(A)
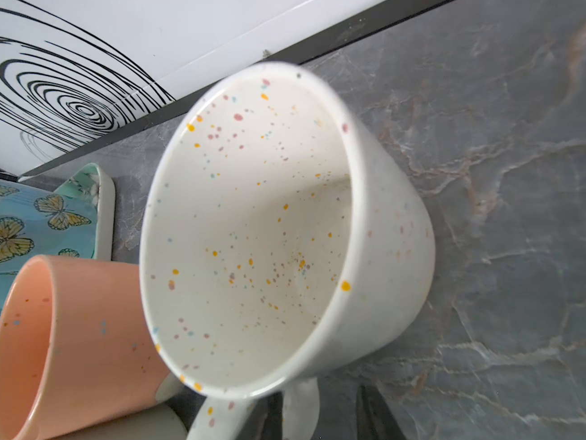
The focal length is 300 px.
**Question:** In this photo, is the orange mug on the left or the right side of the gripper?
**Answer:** left

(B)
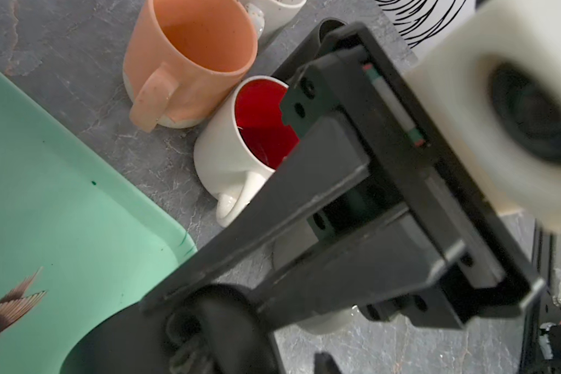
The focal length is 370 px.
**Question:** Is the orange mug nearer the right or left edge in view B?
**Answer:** left

